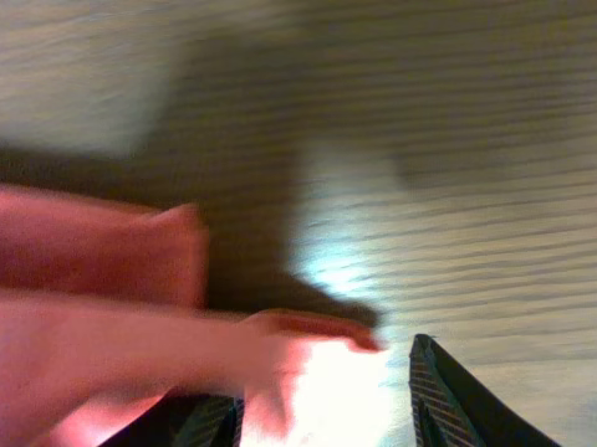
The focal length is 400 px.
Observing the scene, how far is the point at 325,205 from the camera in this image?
138 millimetres

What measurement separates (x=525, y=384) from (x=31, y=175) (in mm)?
198

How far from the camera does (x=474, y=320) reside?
0.491ft

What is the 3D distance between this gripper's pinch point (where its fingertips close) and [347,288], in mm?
55

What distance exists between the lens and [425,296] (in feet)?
0.483

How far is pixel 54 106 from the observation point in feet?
0.428

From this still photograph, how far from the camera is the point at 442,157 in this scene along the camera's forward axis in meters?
0.132

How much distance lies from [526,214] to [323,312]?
8.1 cm

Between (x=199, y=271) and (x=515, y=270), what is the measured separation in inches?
4.51

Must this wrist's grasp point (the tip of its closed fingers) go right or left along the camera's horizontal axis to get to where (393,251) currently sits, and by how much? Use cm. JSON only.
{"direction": "right", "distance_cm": 2.8}

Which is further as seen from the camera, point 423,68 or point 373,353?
point 373,353

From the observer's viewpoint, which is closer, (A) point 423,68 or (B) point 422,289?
(A) point 423,68

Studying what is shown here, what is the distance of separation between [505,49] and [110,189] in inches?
5.33

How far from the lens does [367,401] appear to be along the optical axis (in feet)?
0.529

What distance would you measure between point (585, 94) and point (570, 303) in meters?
0.077

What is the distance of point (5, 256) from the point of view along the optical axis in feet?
0.447

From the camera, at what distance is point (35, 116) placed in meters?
0.132

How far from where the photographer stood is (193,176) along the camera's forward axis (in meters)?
0.136

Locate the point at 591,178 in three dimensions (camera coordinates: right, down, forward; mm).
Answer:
(102, -16, 132)

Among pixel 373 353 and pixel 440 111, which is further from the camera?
pixel 373 353

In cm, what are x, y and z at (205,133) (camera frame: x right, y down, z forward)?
(-2.9, -2.9, 13.2)

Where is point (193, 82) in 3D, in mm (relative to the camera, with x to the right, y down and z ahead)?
(-32, -44, 127)

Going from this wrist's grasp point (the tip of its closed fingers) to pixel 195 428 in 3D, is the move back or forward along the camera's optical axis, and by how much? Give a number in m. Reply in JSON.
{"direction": "back", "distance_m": 0.031}

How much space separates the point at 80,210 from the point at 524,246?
15.2cm

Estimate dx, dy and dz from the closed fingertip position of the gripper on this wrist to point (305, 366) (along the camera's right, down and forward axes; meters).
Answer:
(-0.003, 0.019, 0.056)
